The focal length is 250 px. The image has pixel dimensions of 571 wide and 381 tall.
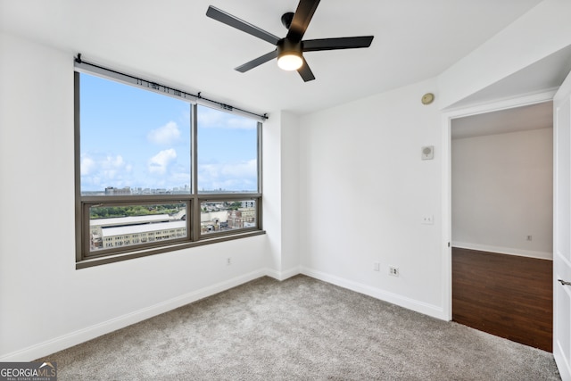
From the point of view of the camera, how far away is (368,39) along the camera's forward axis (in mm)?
1608

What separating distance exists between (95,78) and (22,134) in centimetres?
85

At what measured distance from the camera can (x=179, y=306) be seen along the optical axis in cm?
297

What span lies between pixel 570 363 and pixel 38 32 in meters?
4.41

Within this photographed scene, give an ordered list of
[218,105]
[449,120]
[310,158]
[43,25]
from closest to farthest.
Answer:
[43,25]
[449,120]
[218,105]
[310,158]

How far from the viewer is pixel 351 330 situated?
247 centimetres

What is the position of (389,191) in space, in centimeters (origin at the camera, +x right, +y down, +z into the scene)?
(129, 1, 311)

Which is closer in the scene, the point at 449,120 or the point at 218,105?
the point at 449,120

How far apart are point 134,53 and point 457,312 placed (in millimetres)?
4198

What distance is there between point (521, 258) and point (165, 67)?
6736 millimetres

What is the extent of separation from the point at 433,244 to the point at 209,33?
9.75ft

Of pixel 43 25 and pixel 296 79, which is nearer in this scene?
pixel 43 25

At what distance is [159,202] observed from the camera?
296 centimetres

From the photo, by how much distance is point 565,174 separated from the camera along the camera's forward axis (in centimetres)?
173

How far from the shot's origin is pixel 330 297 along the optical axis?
321 centimetres

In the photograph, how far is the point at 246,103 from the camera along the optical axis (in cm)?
353

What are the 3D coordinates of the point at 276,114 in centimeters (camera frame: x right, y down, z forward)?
(-14, -116, 386)

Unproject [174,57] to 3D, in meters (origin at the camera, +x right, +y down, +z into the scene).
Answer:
(-1.03, -1.23, 2.32)

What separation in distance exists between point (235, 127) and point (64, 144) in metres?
2.03

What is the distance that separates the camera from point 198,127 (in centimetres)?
332

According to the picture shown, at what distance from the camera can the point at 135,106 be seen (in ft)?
9.21

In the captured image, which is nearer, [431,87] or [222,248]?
[431,87]

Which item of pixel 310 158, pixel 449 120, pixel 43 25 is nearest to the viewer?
pixel 43 25
